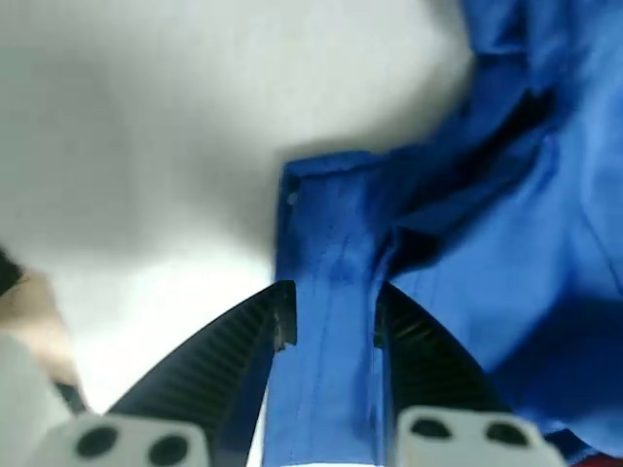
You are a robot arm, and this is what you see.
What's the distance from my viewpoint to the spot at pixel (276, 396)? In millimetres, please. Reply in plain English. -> The camera sees the spot at pixel (276, 396) at a depth of 146 millimetres.
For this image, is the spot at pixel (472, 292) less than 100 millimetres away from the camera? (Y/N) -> N
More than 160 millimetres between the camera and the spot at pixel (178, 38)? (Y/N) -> N
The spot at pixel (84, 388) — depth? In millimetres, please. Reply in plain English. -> The range from the camera to the spot at pixel (84, 388) is 136 millimetres.
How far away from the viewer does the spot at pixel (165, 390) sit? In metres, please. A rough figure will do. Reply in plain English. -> The spot at pixel (165, 390) lies at roughly 0.09 metres from the camera.
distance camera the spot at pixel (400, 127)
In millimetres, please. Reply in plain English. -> The camera is separated from the spot at pixel (400, 127) by 121 millimetres.
